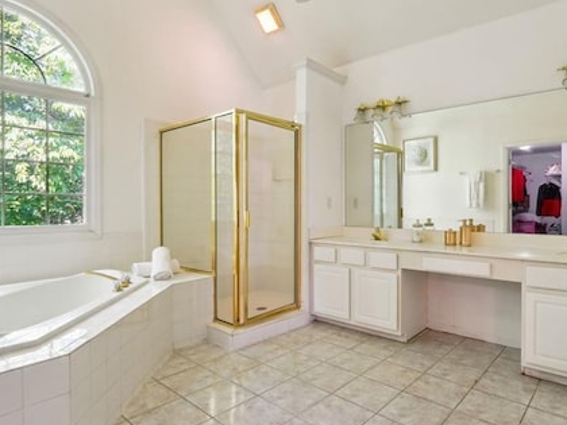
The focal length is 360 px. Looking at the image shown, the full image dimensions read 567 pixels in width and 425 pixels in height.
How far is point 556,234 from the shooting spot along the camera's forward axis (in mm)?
2516

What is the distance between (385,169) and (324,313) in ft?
5.06

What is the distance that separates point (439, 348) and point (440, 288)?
1.96ft

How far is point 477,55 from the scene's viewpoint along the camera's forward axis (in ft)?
9.71

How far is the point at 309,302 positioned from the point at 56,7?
10.9 feet

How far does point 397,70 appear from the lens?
3.45 meters

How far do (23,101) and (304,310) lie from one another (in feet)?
9.59

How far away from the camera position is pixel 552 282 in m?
2.10

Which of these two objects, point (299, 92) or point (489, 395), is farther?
point (299, 92)

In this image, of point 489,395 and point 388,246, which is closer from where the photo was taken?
point 489,395

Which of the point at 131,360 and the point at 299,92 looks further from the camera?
the point at 299,92

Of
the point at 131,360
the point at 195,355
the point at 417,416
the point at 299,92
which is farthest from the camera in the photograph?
the point at 299,92

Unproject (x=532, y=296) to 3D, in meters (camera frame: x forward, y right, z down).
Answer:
(2.18, 1.64, 0.55)

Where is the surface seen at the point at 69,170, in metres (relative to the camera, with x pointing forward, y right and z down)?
(3.22, -1.80, -0.35)

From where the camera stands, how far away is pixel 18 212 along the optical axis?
2978mm

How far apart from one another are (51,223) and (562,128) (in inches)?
162

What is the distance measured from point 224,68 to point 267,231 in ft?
6.83

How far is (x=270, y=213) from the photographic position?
11.9ft

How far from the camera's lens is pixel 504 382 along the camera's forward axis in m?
2.20

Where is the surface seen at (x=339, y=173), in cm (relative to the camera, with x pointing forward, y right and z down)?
(385, 63, -42)

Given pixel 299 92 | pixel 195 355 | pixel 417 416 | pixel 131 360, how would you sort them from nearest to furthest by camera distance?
pixel 417 416 → pixel 131 360 → pixel 195 355 → pixel 299 92

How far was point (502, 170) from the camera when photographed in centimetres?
278

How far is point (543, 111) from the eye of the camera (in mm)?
2607
